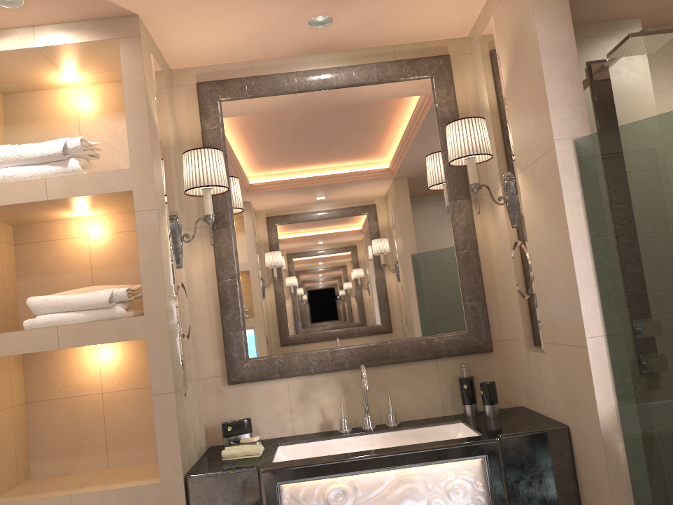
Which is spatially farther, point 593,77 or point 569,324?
point 593,77

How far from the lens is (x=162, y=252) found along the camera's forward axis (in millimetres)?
2182

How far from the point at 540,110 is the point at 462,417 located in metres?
1.24

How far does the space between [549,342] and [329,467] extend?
0.90 m

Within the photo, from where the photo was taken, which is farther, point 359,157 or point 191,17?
point 359,157

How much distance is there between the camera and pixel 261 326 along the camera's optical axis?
262cm

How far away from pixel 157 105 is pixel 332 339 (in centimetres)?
117

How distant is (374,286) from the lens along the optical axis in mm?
2651

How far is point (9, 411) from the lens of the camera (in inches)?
91.7

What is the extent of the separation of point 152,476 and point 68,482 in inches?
13.6

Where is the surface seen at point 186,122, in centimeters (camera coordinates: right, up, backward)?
(-66, 57, -273)

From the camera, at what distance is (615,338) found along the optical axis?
408cm

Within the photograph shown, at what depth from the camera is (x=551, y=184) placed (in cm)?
205

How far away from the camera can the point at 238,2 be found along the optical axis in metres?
2.26

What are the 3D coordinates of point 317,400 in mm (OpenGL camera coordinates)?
(-78, -624, -2613)

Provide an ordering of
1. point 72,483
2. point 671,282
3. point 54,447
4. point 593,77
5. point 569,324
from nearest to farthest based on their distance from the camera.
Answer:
1. point 569,324
2. point 72,483
3. point 54,447
4. point 593,77
5. point 671,282

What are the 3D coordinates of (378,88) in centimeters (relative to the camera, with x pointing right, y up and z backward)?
(19, 72, -275)

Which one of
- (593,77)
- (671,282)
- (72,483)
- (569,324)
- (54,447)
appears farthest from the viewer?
(671,282)

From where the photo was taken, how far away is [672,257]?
4.50 meters

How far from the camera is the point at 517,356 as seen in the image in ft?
8.64

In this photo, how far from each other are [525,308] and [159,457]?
1467mm

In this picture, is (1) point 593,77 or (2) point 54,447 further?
(1) point 593,77

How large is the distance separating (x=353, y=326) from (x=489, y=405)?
0.63 metres
